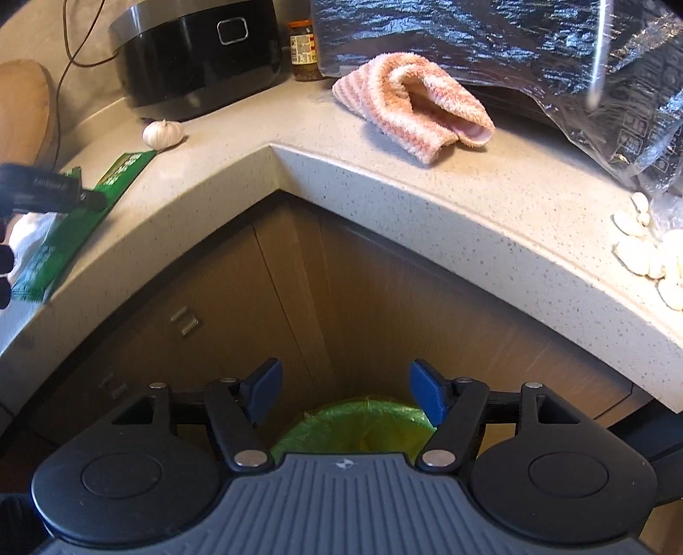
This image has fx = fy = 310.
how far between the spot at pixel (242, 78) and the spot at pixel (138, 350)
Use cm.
roughly 40.4 cm
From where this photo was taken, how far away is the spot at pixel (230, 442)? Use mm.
roughly 62 mm
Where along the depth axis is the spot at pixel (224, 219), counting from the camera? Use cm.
roughly 27.7 cm
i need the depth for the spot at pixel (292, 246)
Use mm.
roughly 387 mm
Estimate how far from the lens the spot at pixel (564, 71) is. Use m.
roughly 0.170 m
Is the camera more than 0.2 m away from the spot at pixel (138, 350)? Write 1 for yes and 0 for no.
1
